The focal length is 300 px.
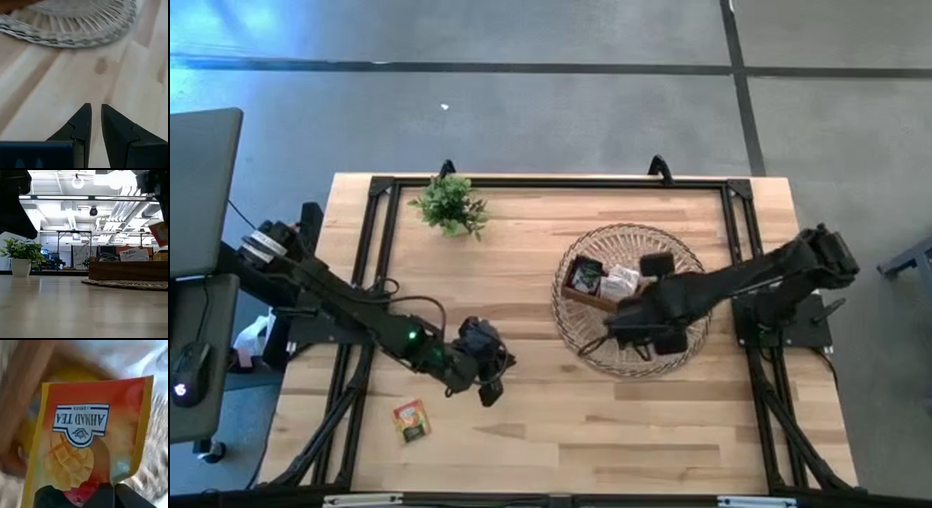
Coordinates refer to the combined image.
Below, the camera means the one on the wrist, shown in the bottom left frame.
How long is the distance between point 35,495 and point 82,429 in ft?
0.111

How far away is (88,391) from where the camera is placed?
126 mm

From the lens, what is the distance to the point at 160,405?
0.975 feet

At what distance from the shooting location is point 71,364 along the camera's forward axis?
18.5 centimetres

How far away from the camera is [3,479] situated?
10.02 inches

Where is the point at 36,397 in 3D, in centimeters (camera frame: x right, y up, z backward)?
(-3.0, 1.6, -18.9)

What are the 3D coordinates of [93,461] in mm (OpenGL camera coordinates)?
(4, -15, -114)

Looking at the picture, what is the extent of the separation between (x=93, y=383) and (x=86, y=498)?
0.048 m

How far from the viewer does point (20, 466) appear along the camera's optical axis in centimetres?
18.7

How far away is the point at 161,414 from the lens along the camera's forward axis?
1.009 ft

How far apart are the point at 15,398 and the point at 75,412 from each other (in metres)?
0.077

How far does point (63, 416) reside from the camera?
0.417 ft

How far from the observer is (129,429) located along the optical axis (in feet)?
0.368

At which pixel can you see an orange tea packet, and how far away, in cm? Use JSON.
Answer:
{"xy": [83, 457], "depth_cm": 11.7}
